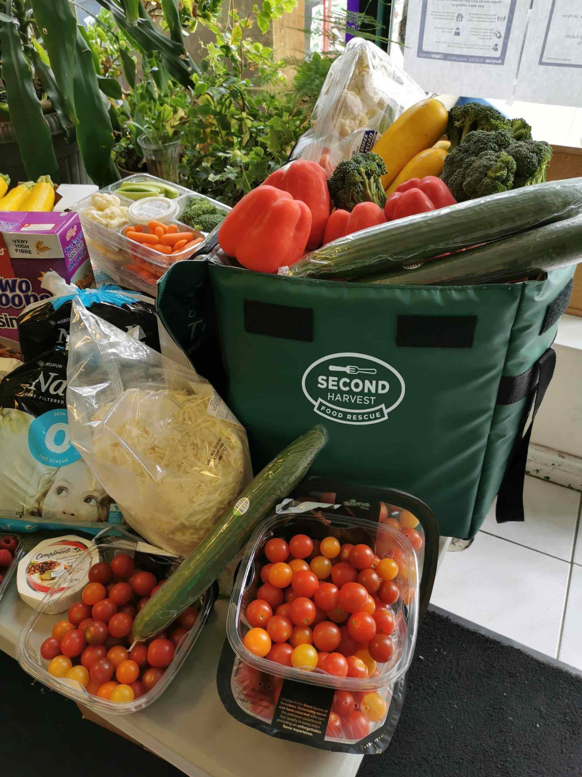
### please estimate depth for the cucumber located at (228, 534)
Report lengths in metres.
0.73 m

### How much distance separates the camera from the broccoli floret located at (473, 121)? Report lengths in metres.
0.99 m

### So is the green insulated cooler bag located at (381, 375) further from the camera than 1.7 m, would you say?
No

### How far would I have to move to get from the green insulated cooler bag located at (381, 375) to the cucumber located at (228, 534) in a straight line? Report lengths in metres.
0.21 m

